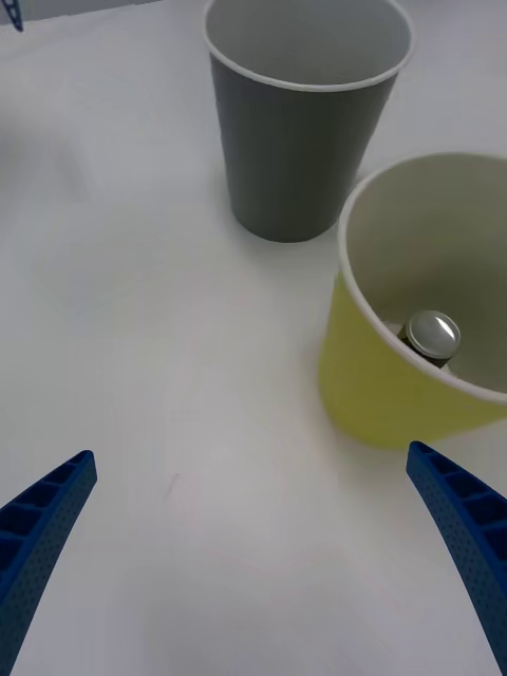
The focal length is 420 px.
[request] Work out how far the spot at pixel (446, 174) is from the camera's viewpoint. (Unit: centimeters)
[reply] 32.8 centimeters
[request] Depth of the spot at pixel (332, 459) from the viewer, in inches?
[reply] 16.8 inches
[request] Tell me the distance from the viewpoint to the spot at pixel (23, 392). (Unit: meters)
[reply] 0.447 meters
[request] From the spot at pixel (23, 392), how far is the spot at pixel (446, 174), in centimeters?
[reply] 45.9 centimeters
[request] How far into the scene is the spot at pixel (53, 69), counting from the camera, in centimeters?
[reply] 71.6 centimeters
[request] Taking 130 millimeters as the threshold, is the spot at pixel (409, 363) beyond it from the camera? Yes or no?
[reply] yes
